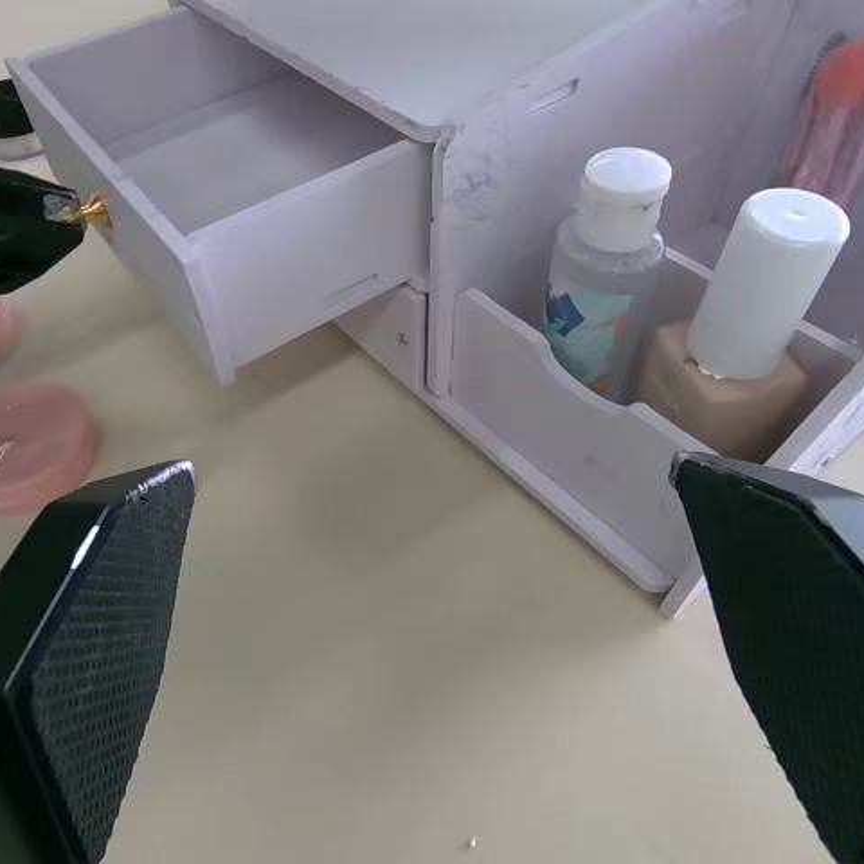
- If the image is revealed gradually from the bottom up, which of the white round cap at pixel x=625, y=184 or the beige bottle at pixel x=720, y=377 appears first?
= the beige bottle
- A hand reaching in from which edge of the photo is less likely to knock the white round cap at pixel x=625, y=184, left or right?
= left
